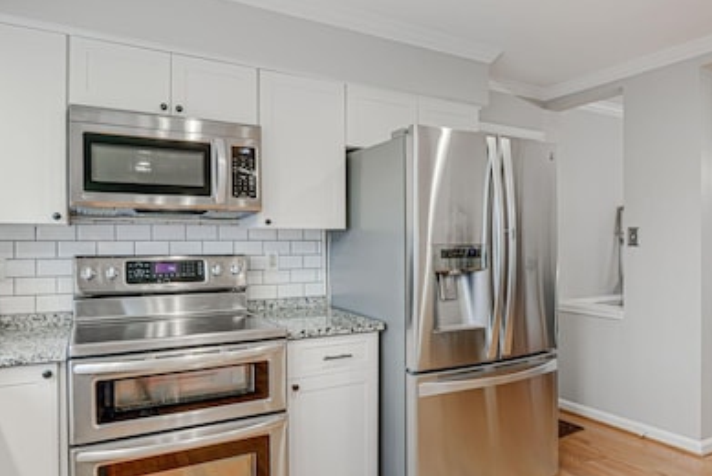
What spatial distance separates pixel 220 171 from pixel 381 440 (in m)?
1.49

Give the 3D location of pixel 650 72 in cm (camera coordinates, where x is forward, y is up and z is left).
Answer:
(348, 106, -189)

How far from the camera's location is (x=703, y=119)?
10.6 feet

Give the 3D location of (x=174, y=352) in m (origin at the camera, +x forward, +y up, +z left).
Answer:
(2.06, -0.43, 0.68)

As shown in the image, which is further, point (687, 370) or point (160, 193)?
point (687, 370)

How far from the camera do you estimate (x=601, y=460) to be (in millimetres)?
3180

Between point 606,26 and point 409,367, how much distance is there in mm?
2197

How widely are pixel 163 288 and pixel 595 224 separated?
12.0ft

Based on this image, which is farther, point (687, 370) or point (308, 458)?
point (687, 370)

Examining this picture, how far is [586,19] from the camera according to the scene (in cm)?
296

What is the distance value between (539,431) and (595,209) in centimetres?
255

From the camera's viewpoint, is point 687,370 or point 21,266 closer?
point 21,266

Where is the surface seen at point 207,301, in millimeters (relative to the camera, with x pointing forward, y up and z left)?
(2692, -308, 724)

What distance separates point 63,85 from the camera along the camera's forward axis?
7.39 feet

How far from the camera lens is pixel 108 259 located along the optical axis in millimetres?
2516

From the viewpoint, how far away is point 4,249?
2389 mm

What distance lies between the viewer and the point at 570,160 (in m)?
4.52

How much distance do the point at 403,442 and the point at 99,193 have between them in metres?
1.70

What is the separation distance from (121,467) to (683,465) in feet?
9.67

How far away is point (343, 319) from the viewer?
8.88ft

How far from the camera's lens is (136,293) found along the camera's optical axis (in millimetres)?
2557
